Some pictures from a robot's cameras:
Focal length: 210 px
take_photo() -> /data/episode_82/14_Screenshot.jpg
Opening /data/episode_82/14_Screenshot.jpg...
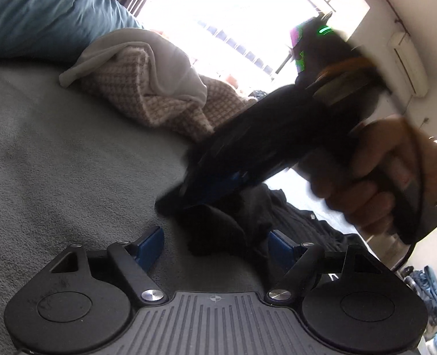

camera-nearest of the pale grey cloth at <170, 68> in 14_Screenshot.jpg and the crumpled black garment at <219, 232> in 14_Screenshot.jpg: crumpled black garment
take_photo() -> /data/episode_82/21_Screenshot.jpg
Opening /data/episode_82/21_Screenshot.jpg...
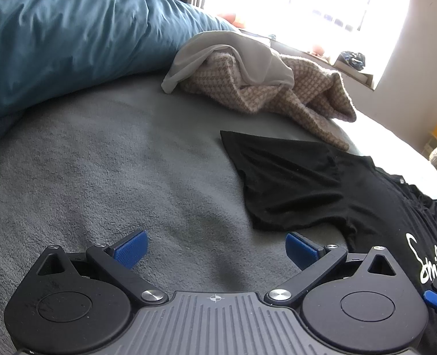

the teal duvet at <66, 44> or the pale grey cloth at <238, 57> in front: teal duvet
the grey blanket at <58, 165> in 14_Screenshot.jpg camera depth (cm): 12.9
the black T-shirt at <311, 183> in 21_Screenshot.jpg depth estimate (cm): 25.4
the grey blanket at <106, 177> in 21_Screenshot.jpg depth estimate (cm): 18.3
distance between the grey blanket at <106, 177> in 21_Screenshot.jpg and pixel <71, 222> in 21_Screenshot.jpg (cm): 5.7
